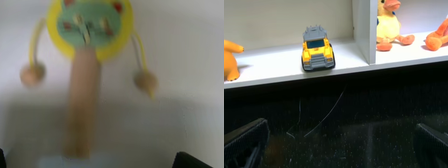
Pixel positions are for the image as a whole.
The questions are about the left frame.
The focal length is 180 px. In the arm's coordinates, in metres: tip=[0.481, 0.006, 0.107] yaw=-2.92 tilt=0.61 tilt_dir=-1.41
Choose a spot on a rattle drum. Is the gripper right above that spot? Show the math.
Rattle drum: at (88, 32)
Going straight down, the gripper lands at: (88, 147)
Offset right in the picture: about -0.002 m
Offset up in the picture: about 0.073 m
Picture right, in the arm's axes = (cos(yaw), sin(yaw)) = (cos(-2.92), sin(-2.92)) = (-0.976, -0.220)
Picture up, in the arm's axes = (-sin(yaw), cos(yaw)) = (0.220, -0.976)
Move = offset right * picture right + offset up * picture up = -0.002 * (-0.976, -0.220) + 0.073 * (0.220, -0.976) = (0.018, -0.071) m
New position = tip + move = (0.481, 0.006) + (0.018, -0.071) = (0.499, -0.065) m
Distance to move = sqrt(0.018^2 + (-0.071)^2) = 0.073 m
Lined up (within 0.02 m)? 0.073 >= 0.02, so no
